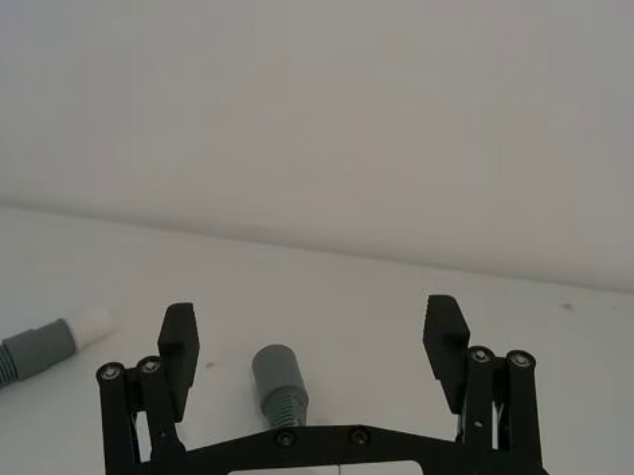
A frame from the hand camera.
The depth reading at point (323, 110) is 40.4 cm.
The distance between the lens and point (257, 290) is 40.4 cm.
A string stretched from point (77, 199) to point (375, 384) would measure 35.9 cm.
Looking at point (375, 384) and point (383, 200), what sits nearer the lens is point (375, 384).
